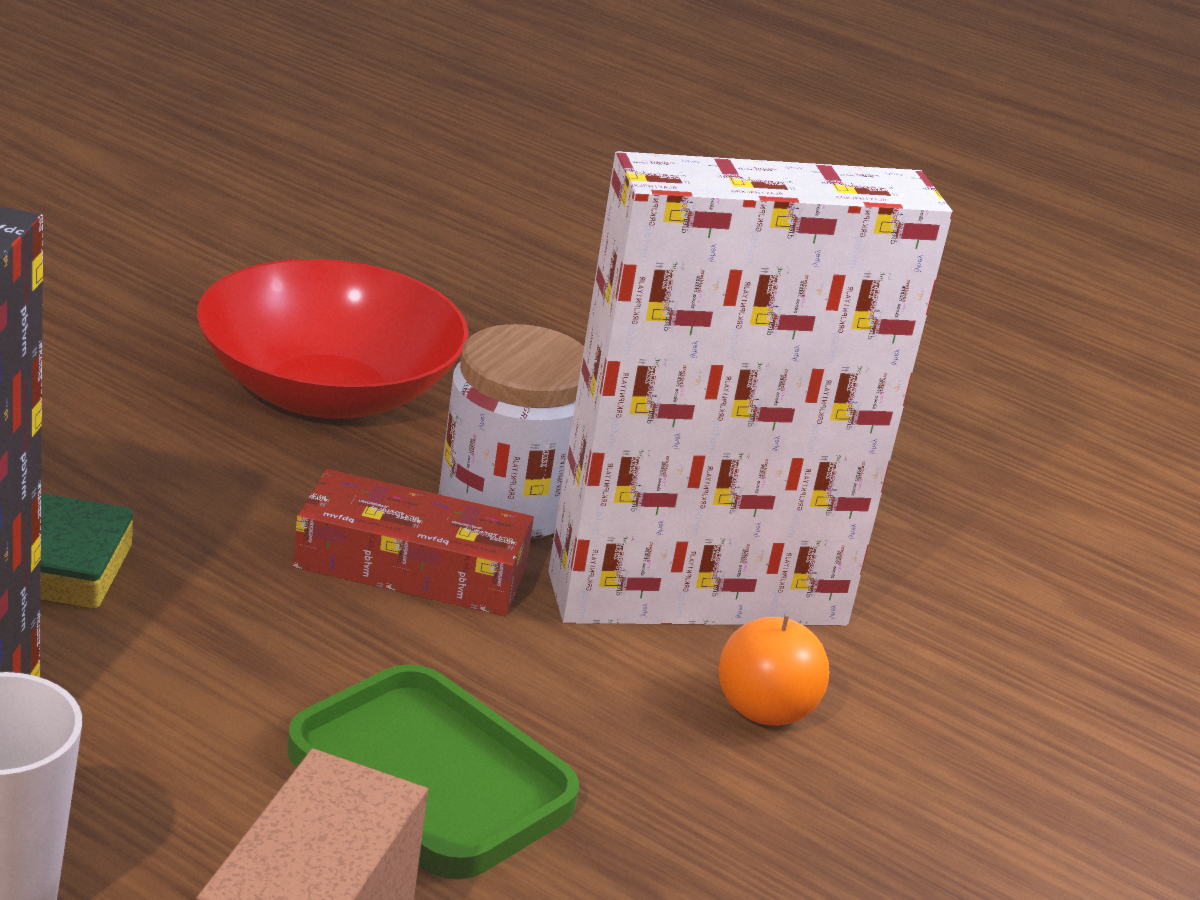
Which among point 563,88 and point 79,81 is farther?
point 563,88

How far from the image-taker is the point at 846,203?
3.594 feet

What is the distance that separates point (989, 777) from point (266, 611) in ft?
1.374

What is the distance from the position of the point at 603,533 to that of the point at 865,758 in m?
0.195

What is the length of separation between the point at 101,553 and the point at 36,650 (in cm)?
12.8

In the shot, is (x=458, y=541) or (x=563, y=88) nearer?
(x=458, y=541)

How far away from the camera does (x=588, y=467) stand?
1.155m

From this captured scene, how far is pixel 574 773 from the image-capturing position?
3.514 feet

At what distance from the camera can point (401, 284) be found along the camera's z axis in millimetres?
1451

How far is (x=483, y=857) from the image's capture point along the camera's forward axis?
1011 millimetres

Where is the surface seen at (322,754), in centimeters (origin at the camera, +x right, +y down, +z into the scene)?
(-12.7, 14.0, 94.3)

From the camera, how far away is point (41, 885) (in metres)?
0.918

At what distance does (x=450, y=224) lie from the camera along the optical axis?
1660 millimetres

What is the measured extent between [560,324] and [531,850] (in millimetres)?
581

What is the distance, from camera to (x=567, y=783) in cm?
106.4

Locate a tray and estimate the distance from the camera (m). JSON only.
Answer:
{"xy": [449, 756], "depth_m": 1.086}

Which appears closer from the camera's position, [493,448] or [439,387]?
[493,448]

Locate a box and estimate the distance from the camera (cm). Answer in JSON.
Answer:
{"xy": [741, 387], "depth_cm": 114.4}

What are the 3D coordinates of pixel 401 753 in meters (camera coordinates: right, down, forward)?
(-0.105, 0.160, 1.082)
